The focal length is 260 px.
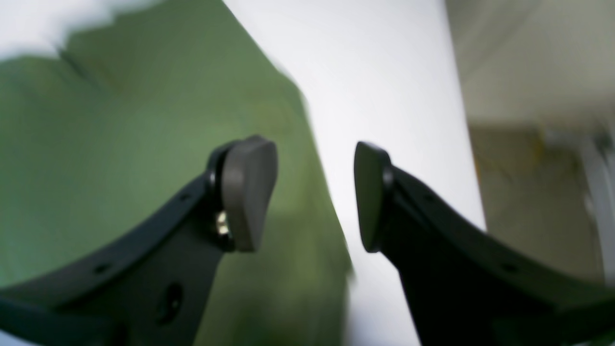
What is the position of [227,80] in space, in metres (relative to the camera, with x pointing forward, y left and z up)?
(0.300, 0.092, 0.106)

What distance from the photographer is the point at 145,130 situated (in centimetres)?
27.1

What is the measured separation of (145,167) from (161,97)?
0.259 ft

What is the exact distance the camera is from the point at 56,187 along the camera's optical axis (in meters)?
0.25

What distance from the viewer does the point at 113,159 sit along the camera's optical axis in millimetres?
260

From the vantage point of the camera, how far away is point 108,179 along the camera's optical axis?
0.25 m

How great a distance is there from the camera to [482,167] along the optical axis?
1.11 m

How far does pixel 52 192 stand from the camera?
245 mm

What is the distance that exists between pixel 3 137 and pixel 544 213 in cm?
153.7

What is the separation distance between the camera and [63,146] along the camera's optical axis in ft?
0.84

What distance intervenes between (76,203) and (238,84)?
19.7cm

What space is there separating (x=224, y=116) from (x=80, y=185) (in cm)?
15.1

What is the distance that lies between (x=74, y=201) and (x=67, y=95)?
115mm

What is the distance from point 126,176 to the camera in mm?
257

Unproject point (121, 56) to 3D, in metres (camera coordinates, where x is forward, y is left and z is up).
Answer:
(0.290, 0.208, 0.130)

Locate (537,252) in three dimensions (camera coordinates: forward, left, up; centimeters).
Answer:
(102.7, -90.1, -31.0)

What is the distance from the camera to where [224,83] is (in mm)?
298
